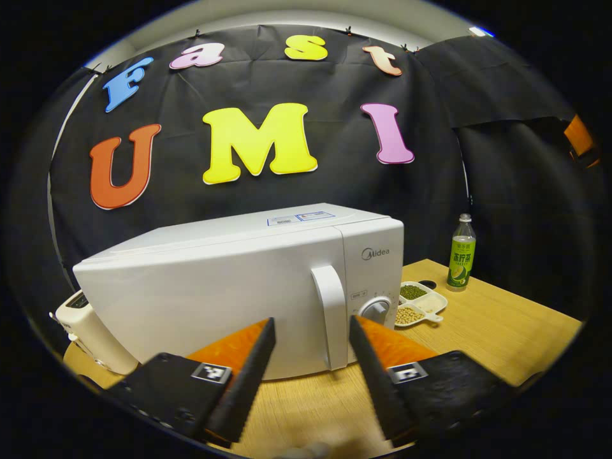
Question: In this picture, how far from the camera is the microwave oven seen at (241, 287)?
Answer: Around 168mm.

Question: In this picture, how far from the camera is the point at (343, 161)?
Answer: Around 599mm.

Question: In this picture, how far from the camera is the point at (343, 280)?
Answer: Around 185mm.

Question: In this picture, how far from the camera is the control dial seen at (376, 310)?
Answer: Around 194mm.

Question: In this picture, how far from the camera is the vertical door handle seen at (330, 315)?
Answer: Around 165mm.

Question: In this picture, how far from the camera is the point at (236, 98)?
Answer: Around 504mm.

